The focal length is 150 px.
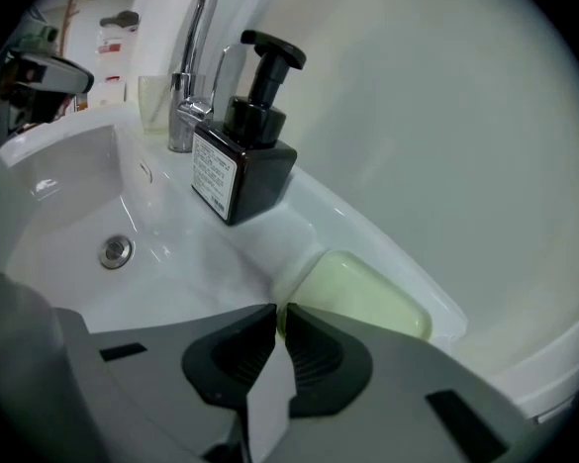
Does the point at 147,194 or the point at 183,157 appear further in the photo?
the point at 183,157

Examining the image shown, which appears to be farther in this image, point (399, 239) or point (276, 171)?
point (399, 239)

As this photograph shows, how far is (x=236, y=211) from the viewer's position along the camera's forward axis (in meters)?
0.116

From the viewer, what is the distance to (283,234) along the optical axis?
0.151m

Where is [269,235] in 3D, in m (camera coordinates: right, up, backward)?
(-0.019, -0.004, -0.143)

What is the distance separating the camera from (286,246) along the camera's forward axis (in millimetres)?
145

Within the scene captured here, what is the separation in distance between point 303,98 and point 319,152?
0.074m

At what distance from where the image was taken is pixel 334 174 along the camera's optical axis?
176mm

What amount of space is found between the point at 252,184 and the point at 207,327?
9.9cm

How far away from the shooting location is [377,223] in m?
0.176

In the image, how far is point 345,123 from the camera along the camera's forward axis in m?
0.145

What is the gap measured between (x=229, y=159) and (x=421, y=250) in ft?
0.793

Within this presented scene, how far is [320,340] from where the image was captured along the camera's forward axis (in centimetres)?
7.0

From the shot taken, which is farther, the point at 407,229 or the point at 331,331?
the point at 407,229

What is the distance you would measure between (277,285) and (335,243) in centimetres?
8.1

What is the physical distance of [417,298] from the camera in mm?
143

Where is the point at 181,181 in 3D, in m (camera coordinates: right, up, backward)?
(-0.120, 0.056, -0.140)

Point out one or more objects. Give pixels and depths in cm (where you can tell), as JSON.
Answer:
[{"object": "drain", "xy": [117, 251]}, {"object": "black soap dispenser", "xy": [240, 159], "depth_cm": 8.7}]
